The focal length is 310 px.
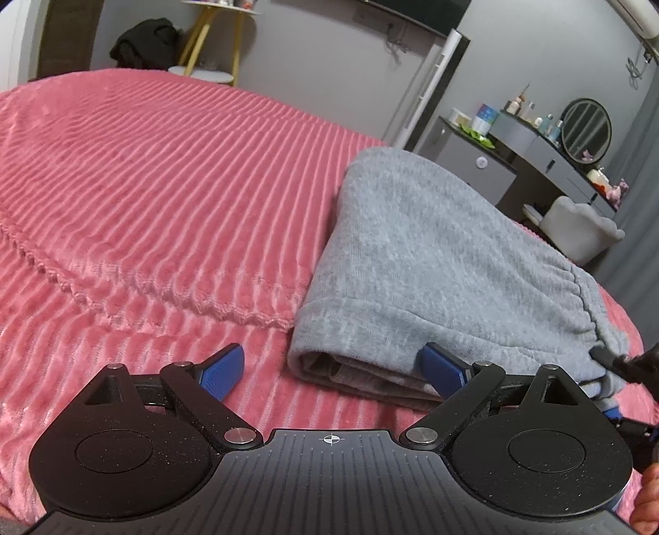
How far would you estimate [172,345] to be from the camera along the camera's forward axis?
0.488ft

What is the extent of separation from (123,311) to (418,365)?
0.166 meters

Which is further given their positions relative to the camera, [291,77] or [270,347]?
[291,77]

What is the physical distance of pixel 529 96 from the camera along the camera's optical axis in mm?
1277

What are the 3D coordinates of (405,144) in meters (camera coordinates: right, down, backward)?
(0.377, -0.659, -1.468)

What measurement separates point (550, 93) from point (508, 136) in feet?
1.711

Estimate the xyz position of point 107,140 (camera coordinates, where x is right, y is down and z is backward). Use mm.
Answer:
(-245, -143, -246)

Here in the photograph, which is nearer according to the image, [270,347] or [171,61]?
[270,347]

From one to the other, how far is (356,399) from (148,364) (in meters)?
0.119

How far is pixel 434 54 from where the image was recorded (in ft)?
4.350

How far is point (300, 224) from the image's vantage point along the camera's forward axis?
0.272 meters

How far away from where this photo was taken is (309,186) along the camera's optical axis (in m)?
0.327

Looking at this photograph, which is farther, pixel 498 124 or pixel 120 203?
pixel 498 124

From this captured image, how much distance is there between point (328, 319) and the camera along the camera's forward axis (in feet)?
0.506

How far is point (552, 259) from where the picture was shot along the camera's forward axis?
279 mm

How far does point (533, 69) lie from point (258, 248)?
190.6 cm

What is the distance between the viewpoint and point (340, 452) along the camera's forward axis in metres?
0.057
